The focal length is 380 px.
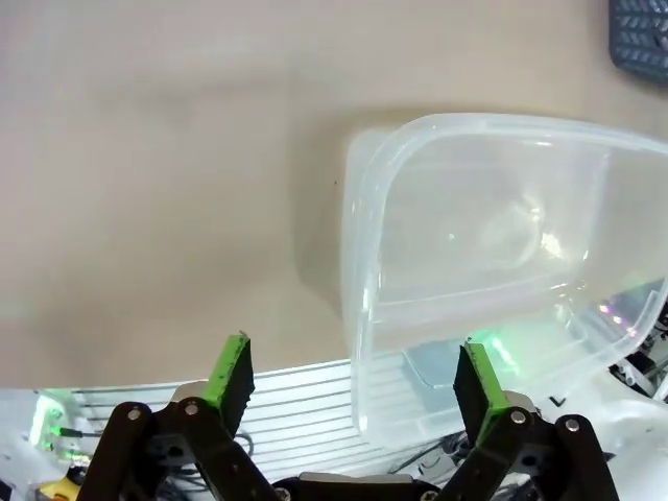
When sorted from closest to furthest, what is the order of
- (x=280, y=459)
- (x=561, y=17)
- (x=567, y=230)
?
1. (x=561, y=17)
2. (x=567, y=230)
3. (x=280, y=459)

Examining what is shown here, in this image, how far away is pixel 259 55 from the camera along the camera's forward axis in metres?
0.199

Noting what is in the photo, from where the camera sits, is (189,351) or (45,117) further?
(189,351)

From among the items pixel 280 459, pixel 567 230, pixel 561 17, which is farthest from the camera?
pixel 280 459

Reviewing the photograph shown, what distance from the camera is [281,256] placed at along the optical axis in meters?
0.260

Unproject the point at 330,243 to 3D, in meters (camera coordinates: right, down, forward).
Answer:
(-0.003, -0.008, 0.266)

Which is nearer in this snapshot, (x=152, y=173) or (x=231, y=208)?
(x=152, y=173)

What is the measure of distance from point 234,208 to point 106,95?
110 mm

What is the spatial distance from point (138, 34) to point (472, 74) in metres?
0.221

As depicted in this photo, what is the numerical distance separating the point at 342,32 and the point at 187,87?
0.099 metres

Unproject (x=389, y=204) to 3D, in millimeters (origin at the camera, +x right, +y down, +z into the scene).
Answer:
(39, -37, 264)

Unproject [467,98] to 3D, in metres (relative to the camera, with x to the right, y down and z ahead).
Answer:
(0.094, -0.112, 0.242)

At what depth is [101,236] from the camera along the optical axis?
21.9 centimetres

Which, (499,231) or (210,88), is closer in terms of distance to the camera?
(210,88)

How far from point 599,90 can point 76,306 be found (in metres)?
0.478

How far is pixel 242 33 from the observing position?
0.624 feet

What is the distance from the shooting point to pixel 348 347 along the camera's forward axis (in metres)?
0.313

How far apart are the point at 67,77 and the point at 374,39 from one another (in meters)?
0.193

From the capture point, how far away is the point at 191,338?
0.271m

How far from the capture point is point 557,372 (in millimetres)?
282

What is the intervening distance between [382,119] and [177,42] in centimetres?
13.8

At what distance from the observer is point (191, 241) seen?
238 millimetres

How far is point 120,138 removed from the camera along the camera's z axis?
19.7 centimetres
